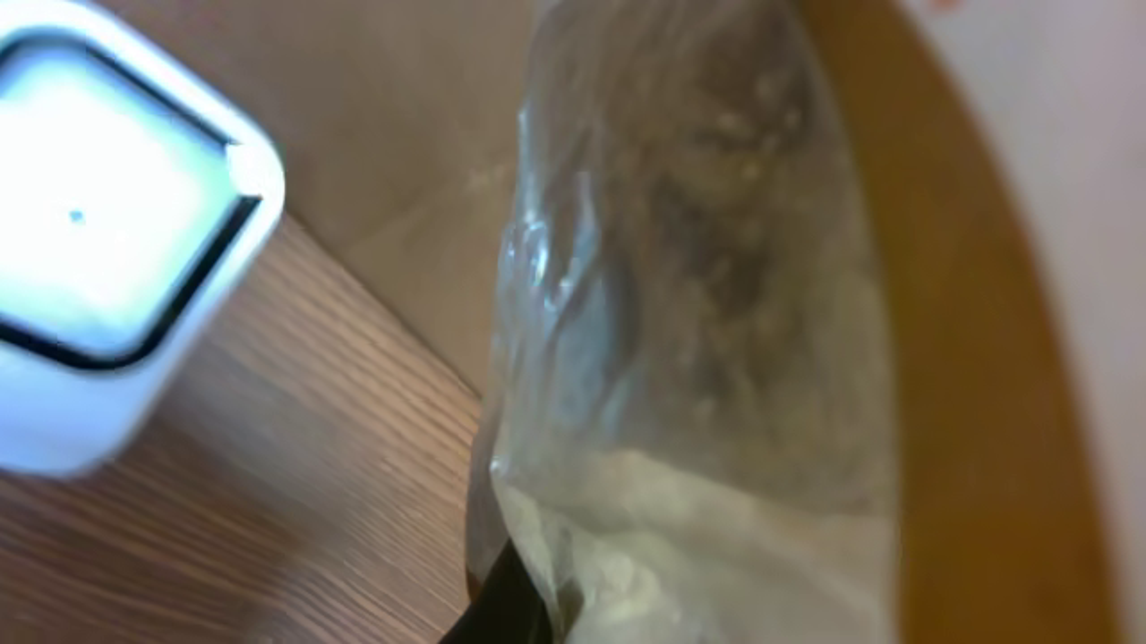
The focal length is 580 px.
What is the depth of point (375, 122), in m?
0.255
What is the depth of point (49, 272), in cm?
16.8
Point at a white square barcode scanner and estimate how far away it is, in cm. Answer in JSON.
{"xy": [140, 170], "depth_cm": 18.1}
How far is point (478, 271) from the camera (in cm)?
30.6
